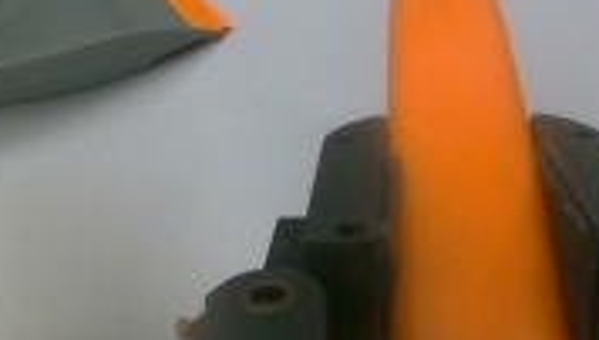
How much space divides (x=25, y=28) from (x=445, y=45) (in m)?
0.32

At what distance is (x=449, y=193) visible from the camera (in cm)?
9.1

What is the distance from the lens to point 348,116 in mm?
272

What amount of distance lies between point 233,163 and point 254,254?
1.79 inches

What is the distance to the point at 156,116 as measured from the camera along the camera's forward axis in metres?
0.30

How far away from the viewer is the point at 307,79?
0.29 metres

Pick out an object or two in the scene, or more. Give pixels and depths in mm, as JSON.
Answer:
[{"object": "dustpan", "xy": [18, 11], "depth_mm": 391}]

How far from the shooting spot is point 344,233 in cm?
8.0

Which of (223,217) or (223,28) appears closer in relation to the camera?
(223,217)

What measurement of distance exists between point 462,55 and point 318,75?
19.1 cm

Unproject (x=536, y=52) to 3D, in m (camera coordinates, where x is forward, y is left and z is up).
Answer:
(0.270, -0.091, 0.045)

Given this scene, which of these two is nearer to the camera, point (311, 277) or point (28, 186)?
point (311, 277)

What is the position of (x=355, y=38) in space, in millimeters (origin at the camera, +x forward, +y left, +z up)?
(306, -24, 55)

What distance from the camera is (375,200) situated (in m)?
0.08

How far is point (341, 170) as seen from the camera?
93 millimetres

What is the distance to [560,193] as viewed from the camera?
0.279 feet

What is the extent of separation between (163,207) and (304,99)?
2.65 inches

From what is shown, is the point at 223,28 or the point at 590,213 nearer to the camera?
the point at 590,213
